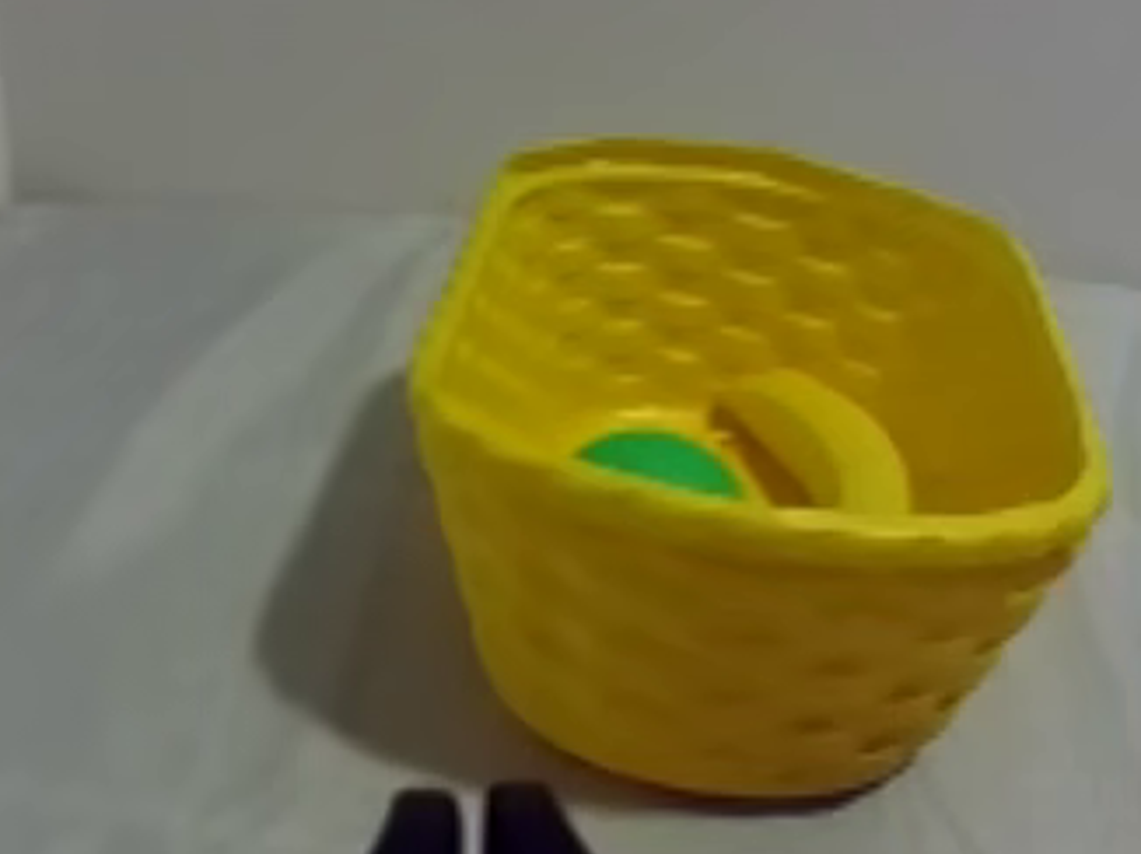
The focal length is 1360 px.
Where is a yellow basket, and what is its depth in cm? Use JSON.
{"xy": [740, 645], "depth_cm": 31.4}
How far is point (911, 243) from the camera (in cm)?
45.9
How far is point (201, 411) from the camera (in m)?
0.537
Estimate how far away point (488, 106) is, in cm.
65.7
